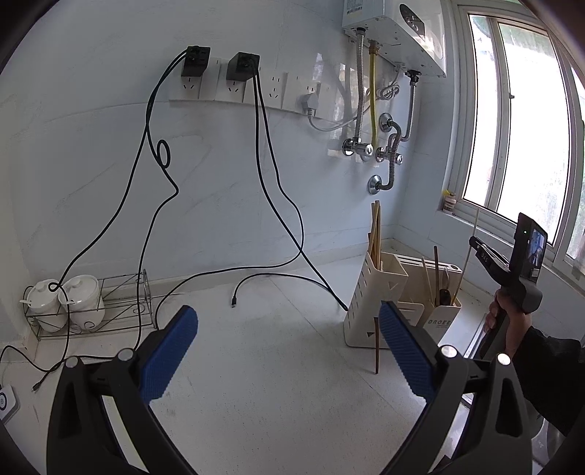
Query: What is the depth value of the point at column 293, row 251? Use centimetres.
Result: Approx. 60.4 cm
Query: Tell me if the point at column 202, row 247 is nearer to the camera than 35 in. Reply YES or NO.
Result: YES
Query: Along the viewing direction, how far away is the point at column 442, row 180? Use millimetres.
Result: Approx. 638 mm
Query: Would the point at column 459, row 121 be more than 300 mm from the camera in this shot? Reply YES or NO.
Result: YES
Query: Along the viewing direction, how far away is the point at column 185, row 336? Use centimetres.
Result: Approx. 9.1 cm
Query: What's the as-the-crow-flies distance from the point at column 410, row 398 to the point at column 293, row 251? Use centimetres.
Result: Approx. 45.3 cm
